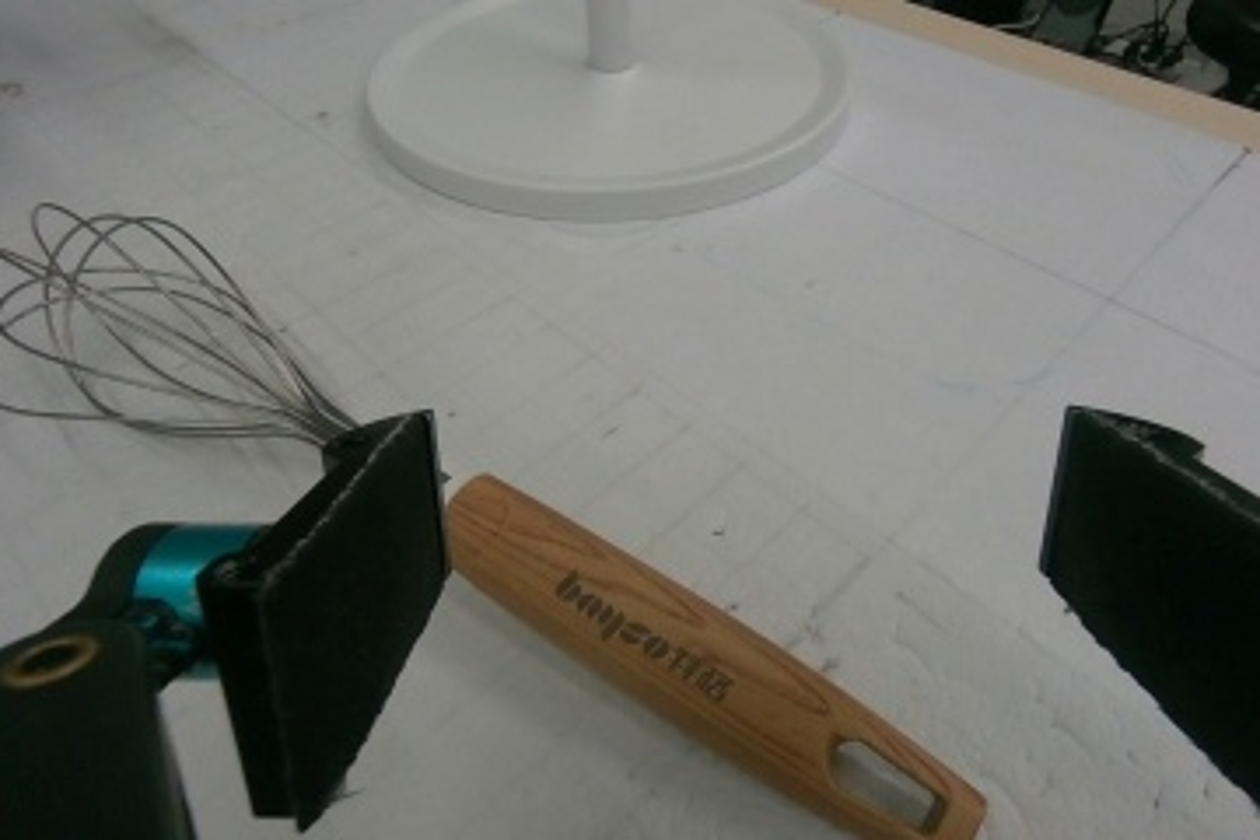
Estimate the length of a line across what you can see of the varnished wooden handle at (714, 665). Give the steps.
Physical span ≈ 2.1 cm
Opposite edges: (676, 723), (740, 627)
Apparent span = √((740 − 676)² + (723 − 627)²) = 115 px
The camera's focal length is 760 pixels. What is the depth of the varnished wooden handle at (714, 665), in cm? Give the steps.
Distance from the camera = focal length × physical span ÷ apparent span = 760 × 2.1 ÷ 115 = 13.9 cm
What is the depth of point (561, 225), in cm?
26.6
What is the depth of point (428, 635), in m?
0.16
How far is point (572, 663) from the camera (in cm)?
15.6
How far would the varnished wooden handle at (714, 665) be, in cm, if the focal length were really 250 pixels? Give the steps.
Distance from the camera = focal length × physical span ÷ apparent span = 250 × 2.1 ÷ 115 = 4.6 cm
